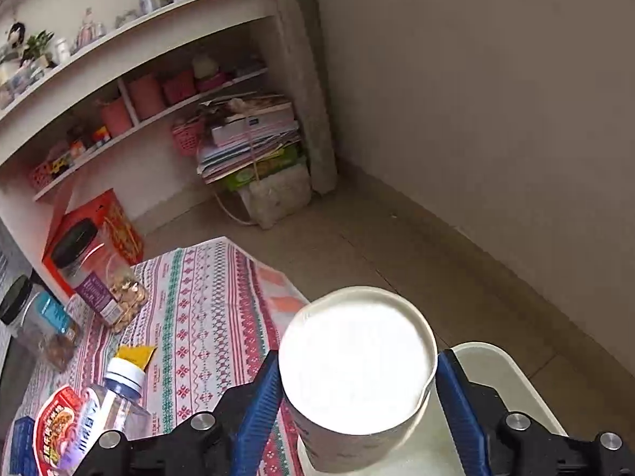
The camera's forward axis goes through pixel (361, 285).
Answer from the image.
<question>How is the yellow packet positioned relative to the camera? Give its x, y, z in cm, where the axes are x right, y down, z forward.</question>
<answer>(-30.5, 10.9, 37.0)</answer>
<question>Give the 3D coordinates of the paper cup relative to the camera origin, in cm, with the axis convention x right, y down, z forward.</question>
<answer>(-0.2, 2.5, 10.2)</answer>
